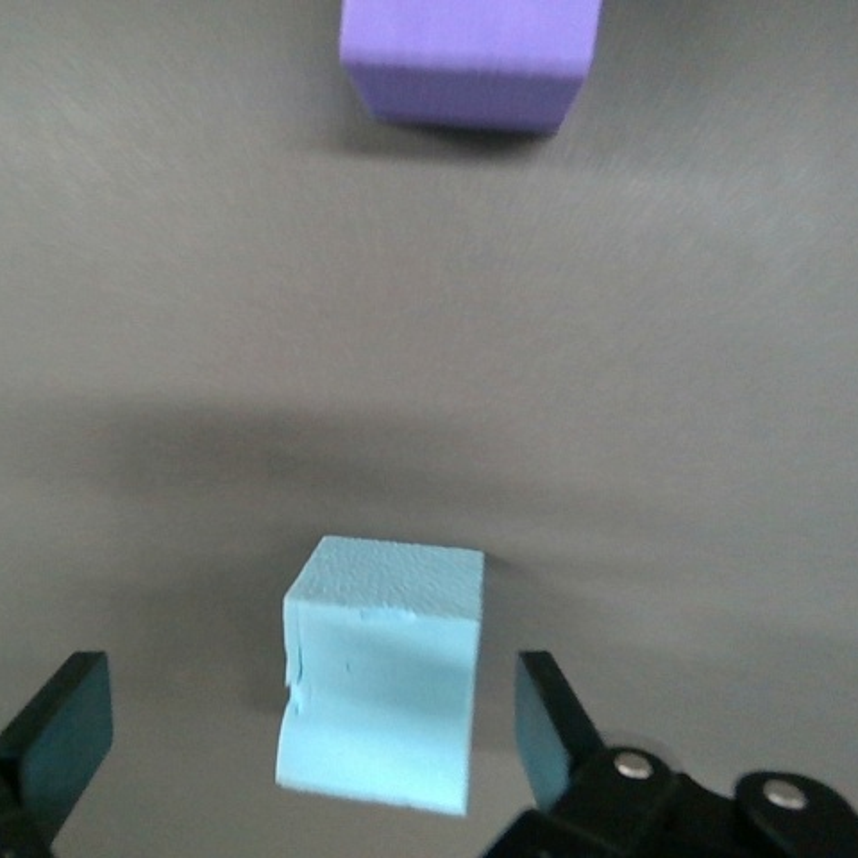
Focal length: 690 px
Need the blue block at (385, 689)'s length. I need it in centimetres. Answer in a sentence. It comes to about 8 cm.
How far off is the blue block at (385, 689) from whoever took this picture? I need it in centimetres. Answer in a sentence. The camera is 20 cm from the blue block at (385, 689).
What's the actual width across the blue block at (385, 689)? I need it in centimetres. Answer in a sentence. My estimate is 5 cm.
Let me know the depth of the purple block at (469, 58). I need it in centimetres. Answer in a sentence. It's 17 cm away.
